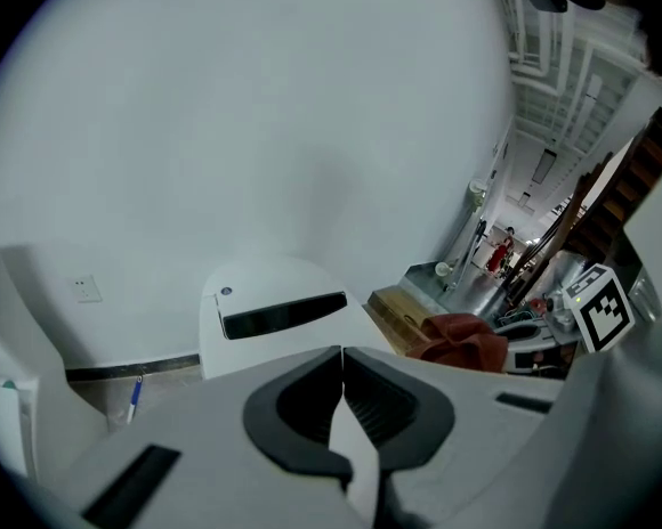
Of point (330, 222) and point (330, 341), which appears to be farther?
point (330, 222)

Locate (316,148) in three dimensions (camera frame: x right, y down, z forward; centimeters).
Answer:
(-4.0, -29.8, 39.5)

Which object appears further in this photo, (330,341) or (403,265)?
(403,265)

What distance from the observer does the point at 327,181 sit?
0.472 metres

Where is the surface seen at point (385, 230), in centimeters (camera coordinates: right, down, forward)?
(26.0, -16.4, 79.5)

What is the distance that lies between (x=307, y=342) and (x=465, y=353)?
10.58 inches

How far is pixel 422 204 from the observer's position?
0.862 meters

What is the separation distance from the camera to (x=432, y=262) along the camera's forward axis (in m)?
1.638

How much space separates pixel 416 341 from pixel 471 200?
4.798 ft

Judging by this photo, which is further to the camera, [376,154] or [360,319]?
[376,154]

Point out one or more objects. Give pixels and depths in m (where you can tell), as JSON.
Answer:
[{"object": "plain white wall", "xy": [264, 124], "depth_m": 0.298}, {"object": "blue-tipped stick", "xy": [135, 398]}]

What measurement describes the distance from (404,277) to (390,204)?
0.794m

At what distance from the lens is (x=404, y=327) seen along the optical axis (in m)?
0.977

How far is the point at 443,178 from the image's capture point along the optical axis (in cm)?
84.0

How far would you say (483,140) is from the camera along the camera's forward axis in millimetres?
880

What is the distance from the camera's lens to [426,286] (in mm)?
1296

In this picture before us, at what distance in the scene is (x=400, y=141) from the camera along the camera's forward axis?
0.519 metres

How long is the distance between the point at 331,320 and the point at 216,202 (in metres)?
0.380
